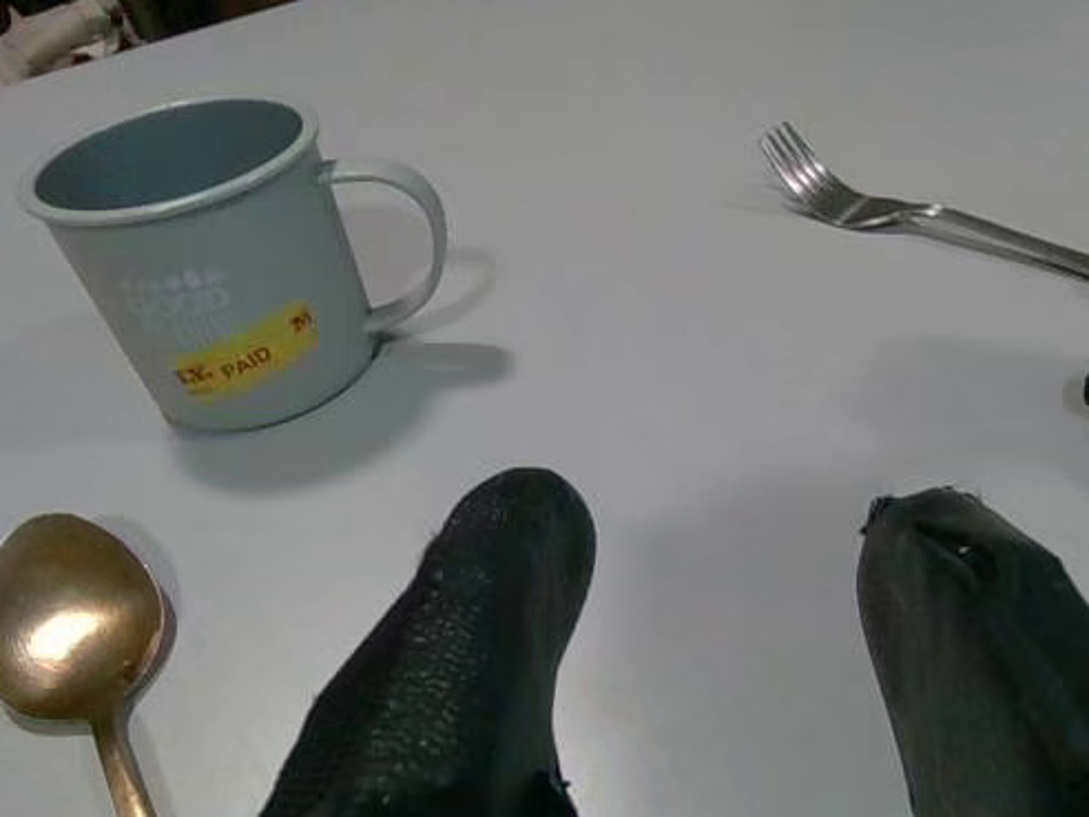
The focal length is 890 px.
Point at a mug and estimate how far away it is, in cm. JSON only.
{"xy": [191, 218], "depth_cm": 22.3}
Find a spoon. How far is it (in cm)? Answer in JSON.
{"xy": [74, 616], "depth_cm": 21.5}
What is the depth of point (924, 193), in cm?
34.3
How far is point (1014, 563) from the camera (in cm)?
7.5
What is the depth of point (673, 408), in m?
0.27
